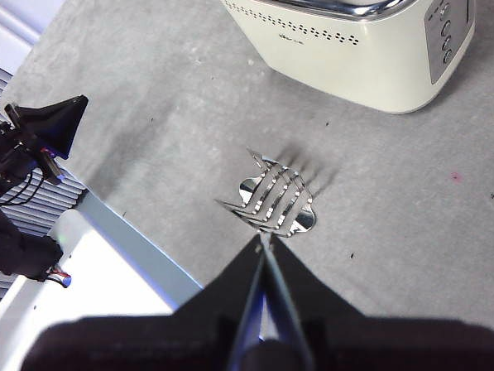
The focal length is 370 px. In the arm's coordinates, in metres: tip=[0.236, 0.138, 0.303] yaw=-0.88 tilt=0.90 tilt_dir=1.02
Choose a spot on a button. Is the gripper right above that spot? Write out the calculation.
Button: at (445, 29)
Going straight down, the gripper lands at: (378, 325)
Offset right in the image ~ 0.101 m
Offset up in the image ~ 0.229 m
Image right, in the arm's axes = (cos(yaw), sin(yaw)) = (cos(-0.88), sin(-0.88)) = (0.637, -0.771)
Image up, in the arm's axes = (-sin(yaw), cos(yaw)) = (0.771, 0.637)
Move = offset right * image right + offset up * image up = 0.101 * (0.637, -0.771) + 0.229 * (0.771, 0.637) = (0.241, 0.068) m
Goal = tip + move = (0.236, 0.138) + (0.241, 0.068) = (0.477, 0.206) m
Length of the move = sqrt(0.241**2 + 0.068**2) = 0.250 m
Lined up (within 0.02 m)? 0.250 >= 0.02, so no
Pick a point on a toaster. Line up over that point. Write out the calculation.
Toaster: at (377, 40)
Going straight down, the gripper lands at: (378, 325)
Offset right in the image ~ 0.044 m
Offset up in the image ~ 0.202 m
Image right, in the arm's axes = (cos(yaw), sin(yaw)) = (cos(-0.88), sin(-0.88)) = (0.637, -0.771)
Image up, in the arm's axes = (-sin(yaw), cos(yaw)) = (0.771, 0.637)
Move = offset right * image right + offset up * image up = 0.044 * (0.637, -0.771) + 0.202 * (0.771, 0.637) = (0.184, 0.095) m
Goal = tip + move = (0.236, 0.138) + (0.184, 0.095) = (0.420, 0.233) m
Length of the move = sqrt(0.184**2 + 0.095**2) = 0.207 m
Lined up before the move (within 0.02 m)? 0.207 >= 0.02, so no
